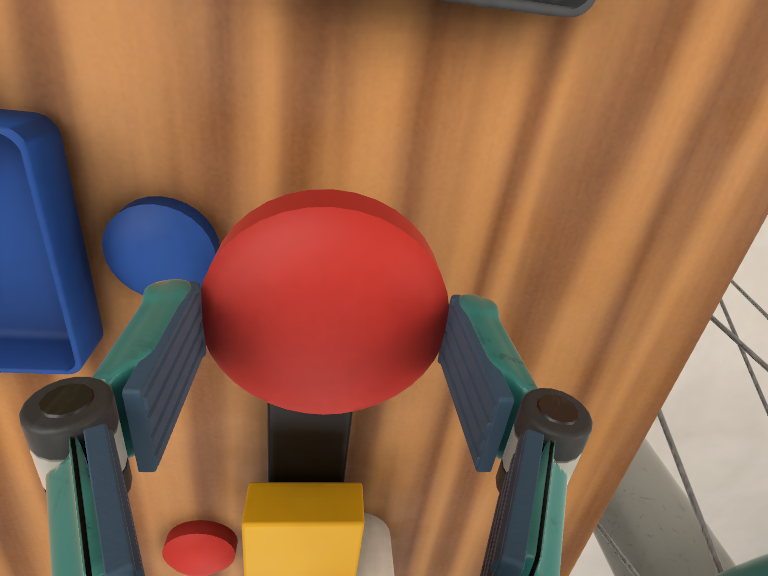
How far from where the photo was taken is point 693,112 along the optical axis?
0.21 m

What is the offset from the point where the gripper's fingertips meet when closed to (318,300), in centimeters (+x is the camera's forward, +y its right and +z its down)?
(-0.8, -0.1, -1.2)

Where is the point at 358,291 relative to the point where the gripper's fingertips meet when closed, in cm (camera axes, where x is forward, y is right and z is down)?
(-0.8, 0.9, -1.4)

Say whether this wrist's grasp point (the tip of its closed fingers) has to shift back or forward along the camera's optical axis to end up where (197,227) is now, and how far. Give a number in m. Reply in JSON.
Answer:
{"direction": "forward", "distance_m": 0.075}

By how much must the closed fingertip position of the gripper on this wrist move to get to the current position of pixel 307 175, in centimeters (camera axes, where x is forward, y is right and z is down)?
(7.8, -1.8, -6.4)

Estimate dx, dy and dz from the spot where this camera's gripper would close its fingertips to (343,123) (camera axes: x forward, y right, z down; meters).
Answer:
(0.068, -0.001, -0.084)

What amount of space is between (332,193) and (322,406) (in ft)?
0.21

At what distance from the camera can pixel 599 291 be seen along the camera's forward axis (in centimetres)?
25.8

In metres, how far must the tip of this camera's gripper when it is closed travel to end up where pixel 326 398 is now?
0.02

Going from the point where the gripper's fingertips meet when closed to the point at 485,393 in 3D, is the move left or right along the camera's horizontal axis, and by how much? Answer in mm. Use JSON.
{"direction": "right", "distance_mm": 39}

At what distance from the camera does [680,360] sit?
11.41 inches

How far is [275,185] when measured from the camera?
0.21 m

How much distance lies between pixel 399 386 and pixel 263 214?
65 millimetres

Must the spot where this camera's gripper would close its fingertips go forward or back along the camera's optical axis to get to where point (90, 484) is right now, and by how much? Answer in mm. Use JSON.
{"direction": "back", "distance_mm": 58}

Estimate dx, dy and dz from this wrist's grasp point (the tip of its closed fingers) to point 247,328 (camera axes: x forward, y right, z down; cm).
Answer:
(-0.4, -2.1, -0.4)

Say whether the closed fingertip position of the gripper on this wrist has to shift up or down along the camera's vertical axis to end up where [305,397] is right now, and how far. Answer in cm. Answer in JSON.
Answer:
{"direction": "down", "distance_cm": 1.8}

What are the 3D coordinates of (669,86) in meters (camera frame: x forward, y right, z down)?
(0.207, 0.122, -0.086)

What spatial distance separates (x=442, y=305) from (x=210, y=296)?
0.06 meters

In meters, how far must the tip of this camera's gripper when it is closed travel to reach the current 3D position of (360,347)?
0.009

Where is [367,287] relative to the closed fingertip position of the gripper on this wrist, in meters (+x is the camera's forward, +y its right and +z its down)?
(-0.008, 0.011, -0.015)
